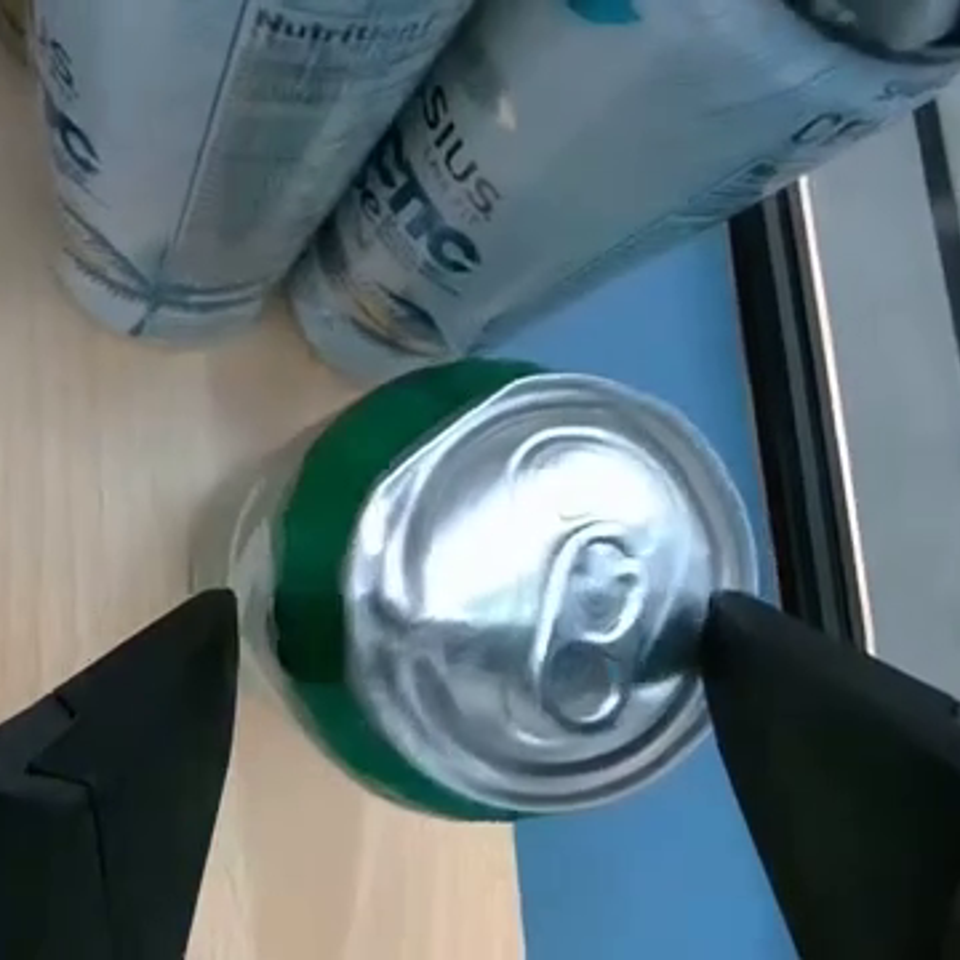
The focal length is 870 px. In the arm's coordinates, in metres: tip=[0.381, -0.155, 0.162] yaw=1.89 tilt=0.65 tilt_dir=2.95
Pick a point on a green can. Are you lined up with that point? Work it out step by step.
Green can: pixel (510, 628)
Spot straight below the gripper: (483, 632)
Gap right in the picture ≈ -0.001 m
Gap up in the picture ≈ 0.000 m
Picture right, in the arm's axes = (cos(yaw), sin(yaw)) = (cos(1.89), sin(1.89)) = (-0.314, 0.949)
Picture up, in the arm's axes = (-sin(yaw), cos(yaw)) = (-0.949, -0.314)
Move = gap right · picture right + gap up · picture up = -0.001 · (-0.314, 0.949) + 0.000 · (-0.949, -0.314) = (0.000, -0.001) m
Goal = tip + move = (0.381, -0.155) + (0.000, -0.001) = (0.381, -0.156) m
Length of the move = √(0.000² + (-0.001)²) = 0.001 m
Lined up (within 0.02 m)? 0.001 < 0.02, so yes
